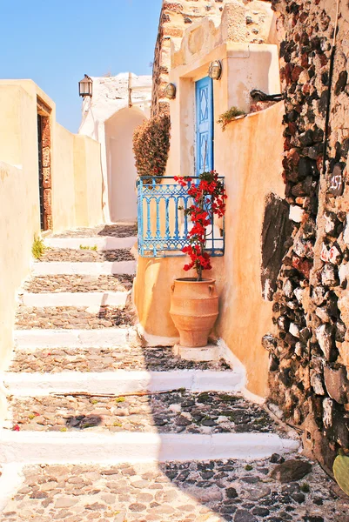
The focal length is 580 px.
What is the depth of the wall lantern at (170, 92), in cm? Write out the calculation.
Edge pixels: (171, 82), (170, 100)
Real size ≈ 27.3 cm
Apparent size = √((171 - 170)² + (100 - 82)²) = 18 px
Depth = focal length · real size / apparent size = 580 · 27.3 / 18 = 879.7 cm
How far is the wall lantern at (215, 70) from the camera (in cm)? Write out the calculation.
Edge pixels: (215, 60), (215, 80)
Real size ≈ 25.4 cm
Apparent size = 80 - 60 = 20 px
Depth = focal length · real size / apparent size = 580 · 25.4 / 20 = 736.6 cm
